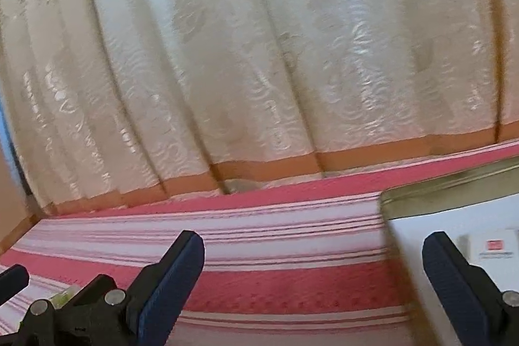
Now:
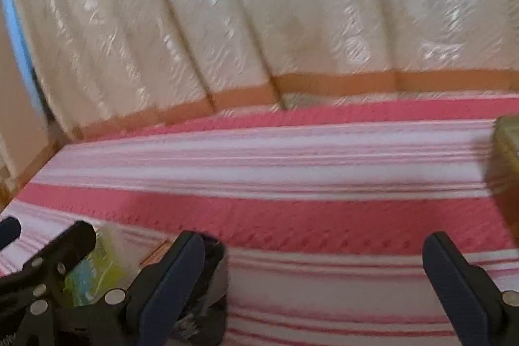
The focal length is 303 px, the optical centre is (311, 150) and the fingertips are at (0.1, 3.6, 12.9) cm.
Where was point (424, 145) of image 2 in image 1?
[335, 219]
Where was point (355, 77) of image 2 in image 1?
[280, 163]
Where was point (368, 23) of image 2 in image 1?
[285, 114]
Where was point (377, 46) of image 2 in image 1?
[295, 133]
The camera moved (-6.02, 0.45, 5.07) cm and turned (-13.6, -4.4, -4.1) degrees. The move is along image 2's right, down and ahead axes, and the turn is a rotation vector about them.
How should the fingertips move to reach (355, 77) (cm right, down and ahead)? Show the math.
Same point in image 1: (280, 163)
Lens distortion: small
Corrected for the turn = (280, 163) rotated by (13.6, 4.4, 4.1) degrees = (305, 89)
Shift in x = 305 − 355 = -50 px
Pixels from centre = 305 − 311 = -6 px
Depth = (focal length × move right − pixels from centre × move ahead) ÷ shift = (303 × (-6.02) − (-6) × 5.07) ÷ (-50) = (-1824.06 − (-30.42)) ÷ (-50) = -1793.64 ÷ (-50) = 35.9 cm
Right of the camera ≈ 5.3 cm
Down from the camera ≈ -8.9 cm
From the fingertips = (right, down, depth) − fingertips = (5.3, -8.9, 35.9) − (0.1, 3.6, 12.9) = (5.2, -12.5, 23.0) cm
If I closed now, would that point be between the fingertips? no
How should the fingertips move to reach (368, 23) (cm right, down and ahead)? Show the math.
Same point in image 1: (285, 114)
Lens distortion: too large to triangulate
Estimated depth ≈ 31.2 cm
Right of the camera ≈ 6.3 cm
Down from the camera ≈ -14.2 cm
From the fingertips = (right, down, depth) − fingertips = (6.3, -14.2, 31.2) − (0.1, 3.6, 12.9) = (6.2, -17.8, 18.3) cm
If I closed now, would that point be between the fingertips? no
